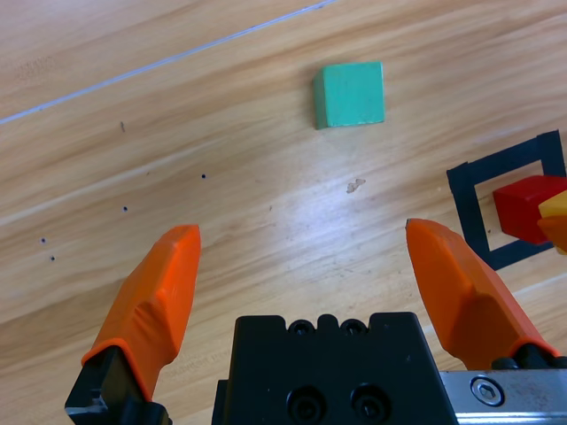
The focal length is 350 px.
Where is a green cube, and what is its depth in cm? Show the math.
Location: (351, 95)
Edge pixels: (314, 97), (383, 92)
Size in the image = √((383 − 314)² + (97 − 92)²) = 69 px
True size ≈ 5.0 cm
Distance from the camera = focal length × true size ÷ size in the image = 350 × 5.0 ÷ 69 = 25.4 cm
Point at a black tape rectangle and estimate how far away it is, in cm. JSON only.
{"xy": [466, 200], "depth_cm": 29.6}
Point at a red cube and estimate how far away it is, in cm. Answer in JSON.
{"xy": [523, 205], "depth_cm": 26.6}
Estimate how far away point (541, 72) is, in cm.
28.1
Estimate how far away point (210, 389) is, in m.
0.308
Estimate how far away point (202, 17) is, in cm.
25.4
